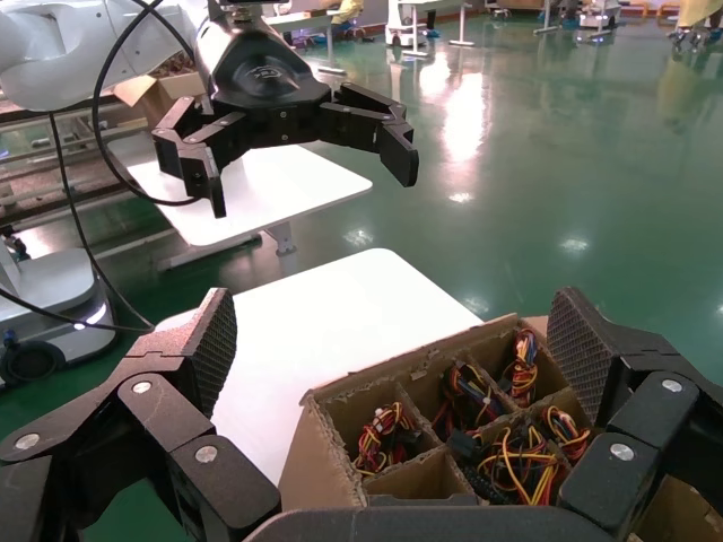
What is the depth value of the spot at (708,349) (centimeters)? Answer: Approximately 166.8 cm.
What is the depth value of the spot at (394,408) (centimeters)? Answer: Approximately 45.0 cm.
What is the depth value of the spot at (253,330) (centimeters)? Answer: Approximately 95.3 cm.
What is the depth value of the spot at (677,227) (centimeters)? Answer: Approximately 232.9 cm.
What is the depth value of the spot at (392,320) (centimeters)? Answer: Approximately 95.3 cm.
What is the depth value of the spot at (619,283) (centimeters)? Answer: Approximately 199.0 cm.
